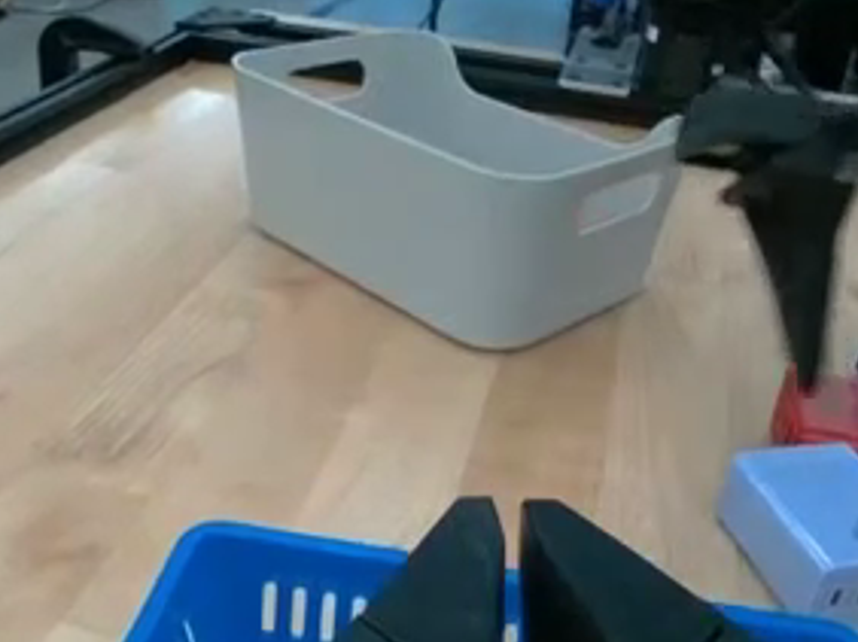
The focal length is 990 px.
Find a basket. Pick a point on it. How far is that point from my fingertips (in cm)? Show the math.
Where the fingertips would meet: pixel (507, 532), depth: about 11.0 cm
Basket: pixel (485, 214), depth: about 37.9 cm
Ahead = object depth - fingertip depth = 37.9 - 11.0 = 26.9 cm
Right of the fingertips: about 1.7 cm
Down from the fingertips: about -7.5 cm
Straight-line distance = sqrt(ahead^2 + right^2 + down^2) = sqrt(26.9^2 + 1.7^2 + (-7.5)^2) = 28.0 cm
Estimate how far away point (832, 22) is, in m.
0.975
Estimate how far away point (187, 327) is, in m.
0.425
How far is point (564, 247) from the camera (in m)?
0.410
